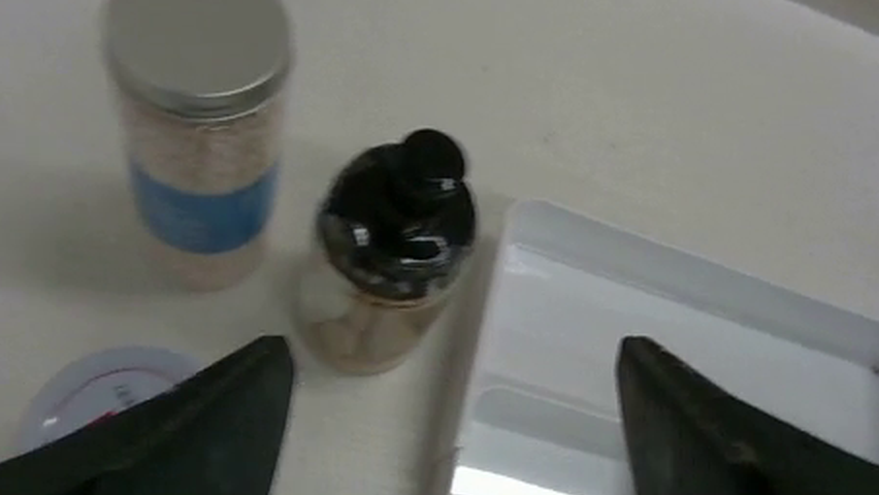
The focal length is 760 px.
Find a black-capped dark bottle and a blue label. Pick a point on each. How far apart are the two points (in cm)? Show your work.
Black-capped dark bottle: at (398, 220), depth ~ 27.0 cm
Blue label: at (191, 222), depth ~ 29.6 cm
Offset in the image plane ~ 8.4 cm
Depth offset = 29.6 - 27.0 = 2.6 cm
Distance = sqrt(offset in the image plane**2 + depth offset**2) = sqrt(8.4**2 + 2.6**2) = 8.8 cm
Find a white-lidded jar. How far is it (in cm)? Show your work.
Pixel: (195, 28)
Edges: (123, 123), (280, 123)
Span in pixels = 280 - 123 = 157 px
Physical span ~ 5.1 cm
Depth = focal length * physical span / span in pixels = 760 * 5.1 / 157 = 24.7 cm
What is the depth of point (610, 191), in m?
0.454
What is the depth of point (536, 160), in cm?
44.8
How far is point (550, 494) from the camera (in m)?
0.360
